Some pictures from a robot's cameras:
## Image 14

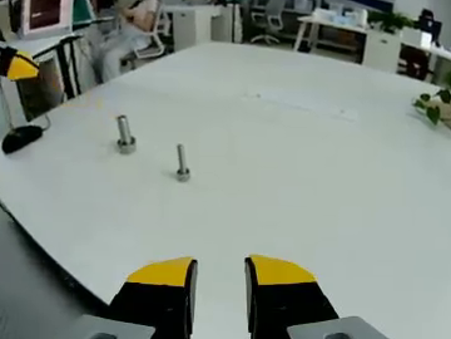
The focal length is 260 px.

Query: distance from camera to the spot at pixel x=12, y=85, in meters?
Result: 1.487
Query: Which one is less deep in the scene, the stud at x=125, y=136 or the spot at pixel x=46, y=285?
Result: spot at pixel x=46, y=285
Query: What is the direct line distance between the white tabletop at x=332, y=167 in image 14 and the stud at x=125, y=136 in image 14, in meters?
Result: 0.374
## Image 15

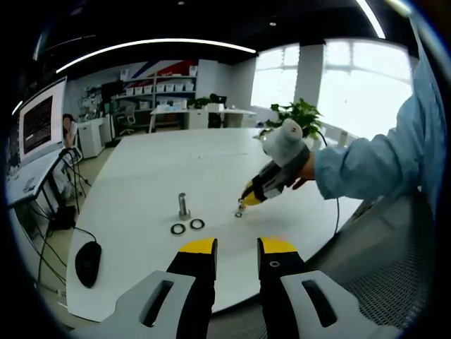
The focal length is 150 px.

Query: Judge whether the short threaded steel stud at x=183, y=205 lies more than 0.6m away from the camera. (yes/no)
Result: no
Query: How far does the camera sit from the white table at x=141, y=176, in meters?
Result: 0.481
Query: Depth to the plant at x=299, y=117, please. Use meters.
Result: 0.918
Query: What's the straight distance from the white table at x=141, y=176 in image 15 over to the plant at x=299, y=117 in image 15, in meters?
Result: 0.997
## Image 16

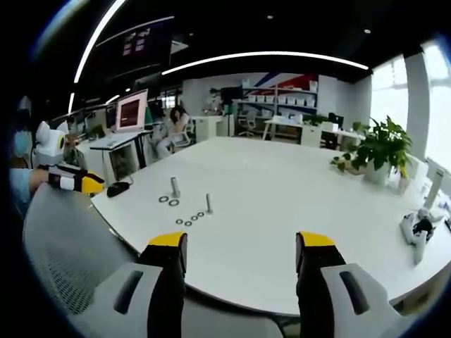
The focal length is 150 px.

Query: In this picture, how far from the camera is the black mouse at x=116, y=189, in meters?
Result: 0.445
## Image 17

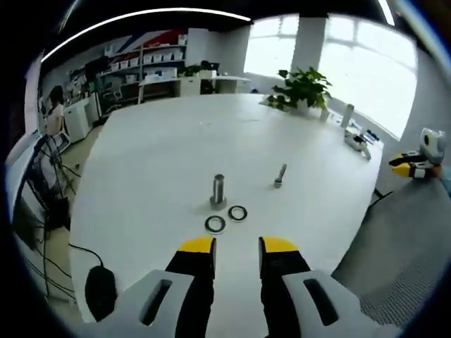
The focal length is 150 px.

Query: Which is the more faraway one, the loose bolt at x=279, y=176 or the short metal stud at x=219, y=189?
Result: loose bolt
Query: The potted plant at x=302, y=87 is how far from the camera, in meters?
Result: 0.763
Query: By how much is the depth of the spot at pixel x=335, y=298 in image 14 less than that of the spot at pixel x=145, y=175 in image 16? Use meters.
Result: 0.355
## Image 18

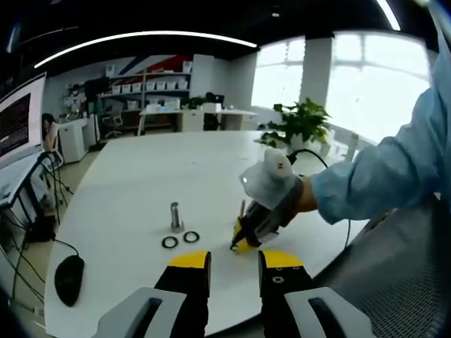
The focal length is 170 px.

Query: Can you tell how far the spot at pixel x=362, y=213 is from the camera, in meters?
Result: 0.177
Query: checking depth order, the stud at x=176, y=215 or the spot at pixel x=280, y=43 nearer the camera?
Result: stud at x=176, y=215
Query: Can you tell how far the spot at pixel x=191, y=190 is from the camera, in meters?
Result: 0.502
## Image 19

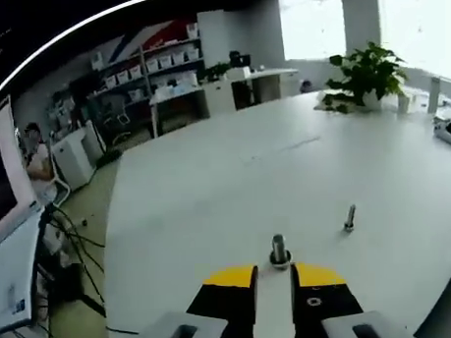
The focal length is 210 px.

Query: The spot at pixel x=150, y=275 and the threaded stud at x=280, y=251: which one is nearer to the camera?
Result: threaded stud at x=280, y=251
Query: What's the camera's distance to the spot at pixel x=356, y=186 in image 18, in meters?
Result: 0.174
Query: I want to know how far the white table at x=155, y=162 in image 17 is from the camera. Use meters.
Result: 0.353
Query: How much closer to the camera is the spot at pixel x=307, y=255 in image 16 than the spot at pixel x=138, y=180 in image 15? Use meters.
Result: 0.388
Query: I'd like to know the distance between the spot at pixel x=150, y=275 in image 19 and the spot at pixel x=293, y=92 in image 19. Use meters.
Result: 3.499
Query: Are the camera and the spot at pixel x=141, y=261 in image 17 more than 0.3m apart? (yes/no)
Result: no
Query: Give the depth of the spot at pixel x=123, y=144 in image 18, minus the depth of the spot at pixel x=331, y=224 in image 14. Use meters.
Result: 0.550
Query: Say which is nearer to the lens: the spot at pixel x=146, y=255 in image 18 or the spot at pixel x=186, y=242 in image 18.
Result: spot at pixel x=146, y=255 in image 18
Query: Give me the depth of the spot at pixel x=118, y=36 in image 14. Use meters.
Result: 2.097
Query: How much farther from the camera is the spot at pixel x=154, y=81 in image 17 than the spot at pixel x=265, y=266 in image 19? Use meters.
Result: 1.959
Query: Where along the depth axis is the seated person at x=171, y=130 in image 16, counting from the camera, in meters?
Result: 2.237
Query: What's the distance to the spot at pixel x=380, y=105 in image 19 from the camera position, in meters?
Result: 0.819
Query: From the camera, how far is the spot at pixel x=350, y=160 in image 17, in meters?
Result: 0.508
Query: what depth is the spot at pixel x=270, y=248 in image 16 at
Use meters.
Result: 0.289
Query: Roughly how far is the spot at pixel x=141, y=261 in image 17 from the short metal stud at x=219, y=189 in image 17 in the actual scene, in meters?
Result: 0.180
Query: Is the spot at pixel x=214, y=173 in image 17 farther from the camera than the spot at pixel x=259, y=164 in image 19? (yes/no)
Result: no
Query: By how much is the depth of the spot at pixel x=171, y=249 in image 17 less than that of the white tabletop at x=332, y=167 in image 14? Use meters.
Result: 0.244
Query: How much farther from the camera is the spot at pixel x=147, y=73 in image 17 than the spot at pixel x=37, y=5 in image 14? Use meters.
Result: 2.882
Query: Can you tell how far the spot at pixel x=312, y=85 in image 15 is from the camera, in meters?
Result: 2.235
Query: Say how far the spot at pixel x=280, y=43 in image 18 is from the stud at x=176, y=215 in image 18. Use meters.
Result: 4.423
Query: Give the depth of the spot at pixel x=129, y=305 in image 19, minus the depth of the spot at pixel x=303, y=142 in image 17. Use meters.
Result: -0.261
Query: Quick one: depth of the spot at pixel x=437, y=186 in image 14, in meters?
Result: 0.387
